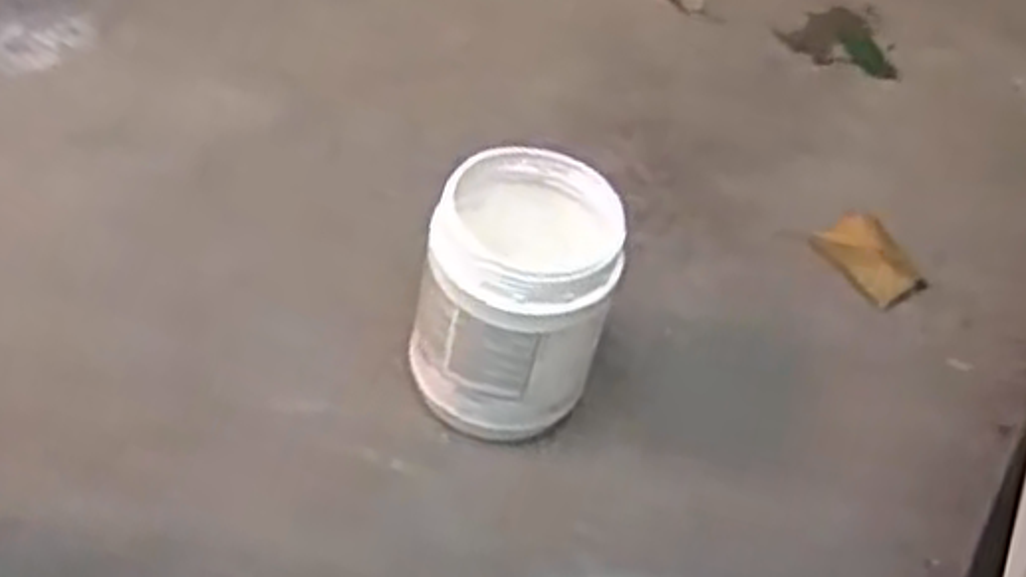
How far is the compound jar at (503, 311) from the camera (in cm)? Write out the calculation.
Edge pixels: (516, 145), (516, 441)
True size ≈ 16.0 cm
Apparent size = 441 - 145 = 296 px
Focal length ≈ 1360 px
Depth = focal length × true size / apparent size = 1360 × 16.0 / 296 = 73.5 cm
